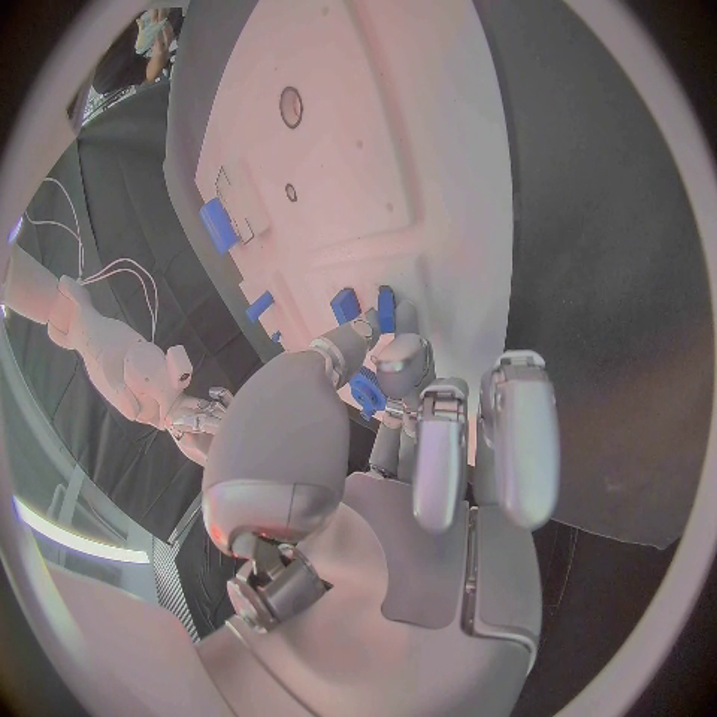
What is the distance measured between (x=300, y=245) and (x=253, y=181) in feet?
0.257

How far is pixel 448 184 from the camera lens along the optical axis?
78 mm

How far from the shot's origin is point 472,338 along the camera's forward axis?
0.122 meters

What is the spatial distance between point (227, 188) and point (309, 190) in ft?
0.364

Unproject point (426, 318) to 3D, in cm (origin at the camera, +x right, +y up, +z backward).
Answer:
(4.4, 2.4, -13.3)

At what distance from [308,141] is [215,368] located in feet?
3.858

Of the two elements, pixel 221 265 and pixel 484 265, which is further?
pixel 221 265

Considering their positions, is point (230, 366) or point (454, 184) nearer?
point (454, 184)

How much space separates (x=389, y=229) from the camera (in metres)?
0.105

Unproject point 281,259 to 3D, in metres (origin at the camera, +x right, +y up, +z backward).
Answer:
(-0.087, 0.090, -0.200)

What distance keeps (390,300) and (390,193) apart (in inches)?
2.06

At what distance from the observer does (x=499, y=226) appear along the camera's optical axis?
0.075 m

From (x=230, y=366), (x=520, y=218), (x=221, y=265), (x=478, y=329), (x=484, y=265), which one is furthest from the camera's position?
(x=230, y=366)

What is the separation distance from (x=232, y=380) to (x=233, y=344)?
173 mm

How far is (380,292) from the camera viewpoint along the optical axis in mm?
134

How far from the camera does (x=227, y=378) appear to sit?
1.033 m

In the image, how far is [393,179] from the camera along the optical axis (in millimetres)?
86

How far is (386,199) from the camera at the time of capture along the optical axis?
0.095 meters

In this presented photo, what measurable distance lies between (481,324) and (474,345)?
0.053ft

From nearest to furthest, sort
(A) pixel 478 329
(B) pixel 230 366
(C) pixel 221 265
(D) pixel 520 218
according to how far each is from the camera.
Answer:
(D) pixel 520 218
(A) pixel 478 329
(C) pixel 221 265
(B) pixel 230 366

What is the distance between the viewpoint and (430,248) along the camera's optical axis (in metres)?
0.104

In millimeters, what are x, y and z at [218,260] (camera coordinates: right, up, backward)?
(-325, 185, -371)

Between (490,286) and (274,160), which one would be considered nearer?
(490,286)
